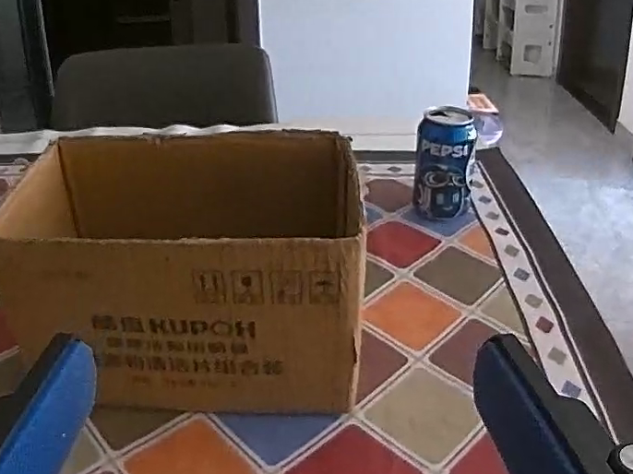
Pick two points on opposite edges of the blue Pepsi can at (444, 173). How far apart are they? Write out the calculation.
Real size ≈ 11.6 cm
Edge pixels: (441, 218), (449, 107)
Size in the image = √((449 - 441)² + (218 - 107)²) = 111 px
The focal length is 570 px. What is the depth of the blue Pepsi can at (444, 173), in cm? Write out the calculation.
Distance = focal length × real size / size in the image = 570 × 11.6 / 111 = 59.6 cm
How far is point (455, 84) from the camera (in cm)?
158.6
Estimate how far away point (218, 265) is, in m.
0.304
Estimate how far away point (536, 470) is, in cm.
7.8
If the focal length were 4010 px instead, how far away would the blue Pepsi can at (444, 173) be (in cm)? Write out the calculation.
Distance = focal length × real size / size in the image = 4010 × 11.6 / 111 = 419.1 cm
